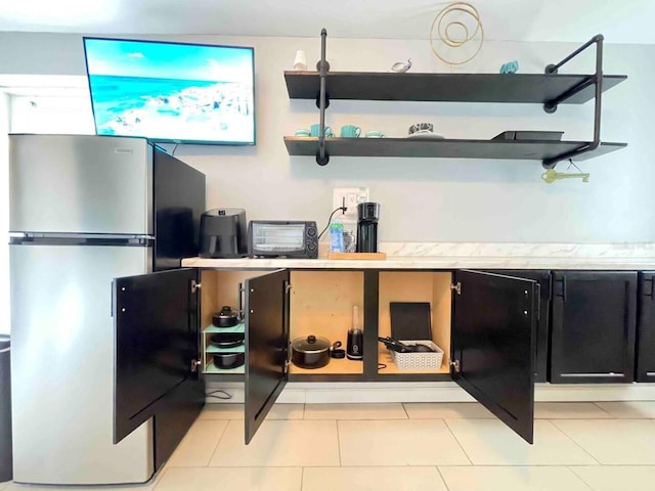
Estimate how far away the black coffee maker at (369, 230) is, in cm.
173.8
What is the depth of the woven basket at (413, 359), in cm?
158.6
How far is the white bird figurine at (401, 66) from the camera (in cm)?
169.4
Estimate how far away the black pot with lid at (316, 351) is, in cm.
160.9
